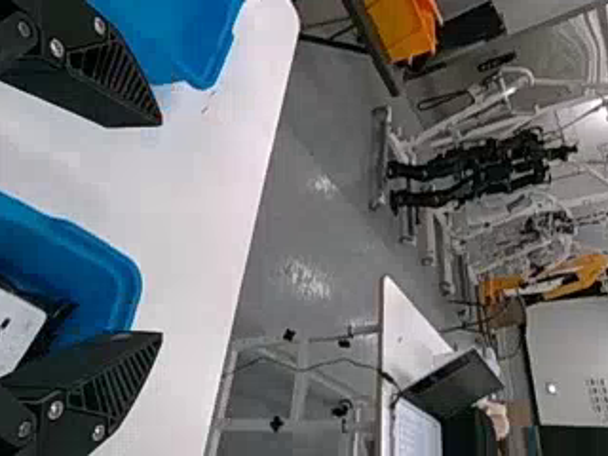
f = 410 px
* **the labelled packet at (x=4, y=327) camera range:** 0.3 m
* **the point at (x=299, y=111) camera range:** 2.4 m
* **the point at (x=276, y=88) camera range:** 0.7 m
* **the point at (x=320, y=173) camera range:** 2.5 m
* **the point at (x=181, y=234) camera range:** 0.5 m
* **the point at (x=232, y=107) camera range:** 0.6 m
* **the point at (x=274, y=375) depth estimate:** 1.8 m
